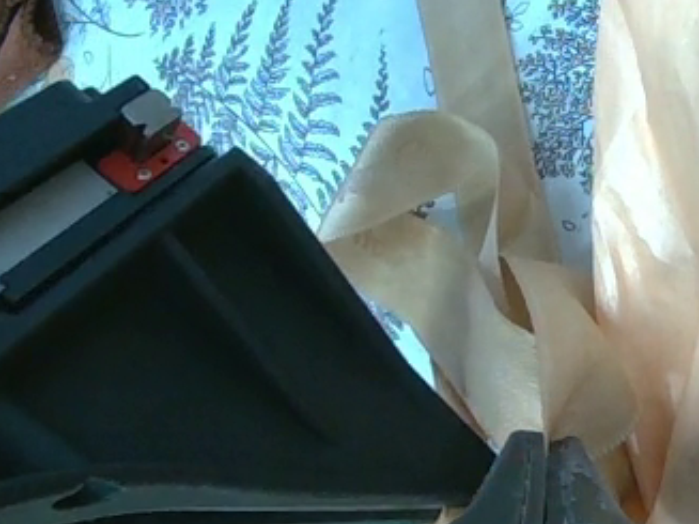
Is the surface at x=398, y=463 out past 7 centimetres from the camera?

Yes

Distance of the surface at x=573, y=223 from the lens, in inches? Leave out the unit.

9

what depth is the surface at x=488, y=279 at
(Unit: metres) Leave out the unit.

0.21

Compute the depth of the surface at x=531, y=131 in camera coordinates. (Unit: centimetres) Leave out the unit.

23

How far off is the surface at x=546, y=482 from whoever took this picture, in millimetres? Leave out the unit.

115

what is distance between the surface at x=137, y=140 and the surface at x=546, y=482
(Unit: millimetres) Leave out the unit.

87

